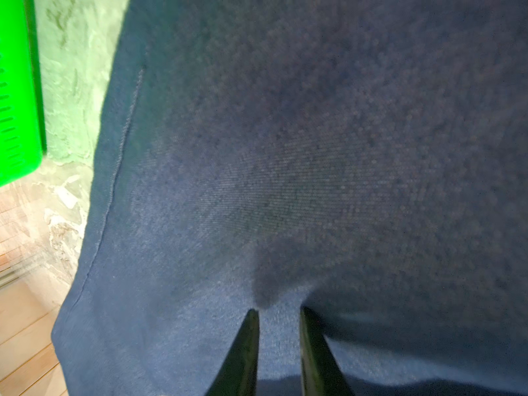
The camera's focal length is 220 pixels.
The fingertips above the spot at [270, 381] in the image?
yes
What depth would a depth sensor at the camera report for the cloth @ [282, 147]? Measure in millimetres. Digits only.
71
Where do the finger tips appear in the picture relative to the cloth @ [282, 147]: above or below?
below
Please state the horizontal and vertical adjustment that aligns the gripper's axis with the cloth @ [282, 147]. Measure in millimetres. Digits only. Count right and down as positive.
2, -68
